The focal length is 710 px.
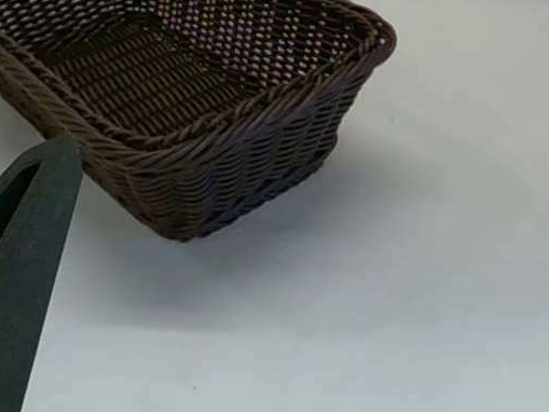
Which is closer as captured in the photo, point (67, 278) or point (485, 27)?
point (67, 278)

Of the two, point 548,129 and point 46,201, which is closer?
point 46,201

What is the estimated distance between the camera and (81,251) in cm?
41.3

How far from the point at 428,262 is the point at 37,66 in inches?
10.16

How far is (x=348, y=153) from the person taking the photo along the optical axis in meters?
0.51

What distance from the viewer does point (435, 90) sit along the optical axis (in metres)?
0.58

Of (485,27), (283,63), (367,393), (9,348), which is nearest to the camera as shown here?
(9,348)

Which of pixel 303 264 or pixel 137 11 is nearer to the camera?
pixel 303 264

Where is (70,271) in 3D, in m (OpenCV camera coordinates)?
(-0.119, 0.038, 0.401)

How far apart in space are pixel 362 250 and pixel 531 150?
17.9 cm

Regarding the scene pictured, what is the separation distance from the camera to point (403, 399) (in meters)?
0.36

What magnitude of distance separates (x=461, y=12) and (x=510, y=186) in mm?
276

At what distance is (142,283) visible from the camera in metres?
0.40

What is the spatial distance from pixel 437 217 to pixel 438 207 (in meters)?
0.01

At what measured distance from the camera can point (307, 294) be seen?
403 mm

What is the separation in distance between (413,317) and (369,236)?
0.216 feet

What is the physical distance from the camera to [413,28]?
668 millimetres

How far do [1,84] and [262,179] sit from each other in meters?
0.20

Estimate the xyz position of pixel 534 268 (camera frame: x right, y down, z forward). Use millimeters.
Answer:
(159, 38, 435)

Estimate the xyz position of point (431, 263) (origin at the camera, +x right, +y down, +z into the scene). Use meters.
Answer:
(0.095, 0.035, 0.431)

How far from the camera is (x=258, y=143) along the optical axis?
39.6cm

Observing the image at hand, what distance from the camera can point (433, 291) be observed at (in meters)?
0.41

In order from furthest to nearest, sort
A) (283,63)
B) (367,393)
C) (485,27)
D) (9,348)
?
(485,27) > (283,63) > (367,393) > (9,348)
